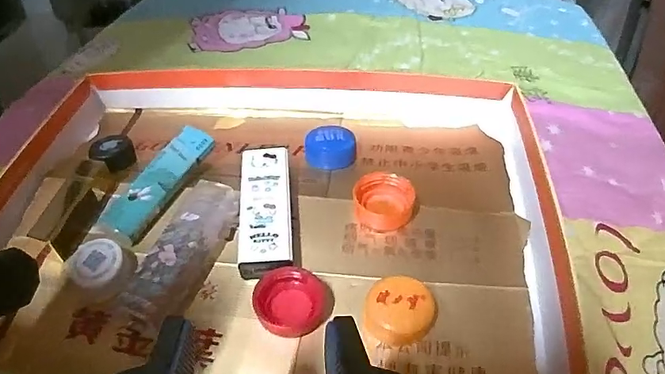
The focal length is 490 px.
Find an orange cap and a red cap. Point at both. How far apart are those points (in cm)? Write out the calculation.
Orange cap: pixel (401, 309), depth ≈ 19.1 cm
Red cap: pixel (292, 298), depth ≈ 20.9 cm
Offset across the image ≈ 4.4 cm
Depth offset = 20.9 − 19.1 = 1.8 cm
Distance = √(offset across the image² + depth offset²) = √(4.4² + 1.8²) = 4.8 cm
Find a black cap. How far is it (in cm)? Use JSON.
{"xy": [115, 151], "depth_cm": 29.2}
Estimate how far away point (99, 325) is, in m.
0.217
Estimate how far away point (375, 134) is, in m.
0.296
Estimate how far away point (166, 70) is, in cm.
32.5
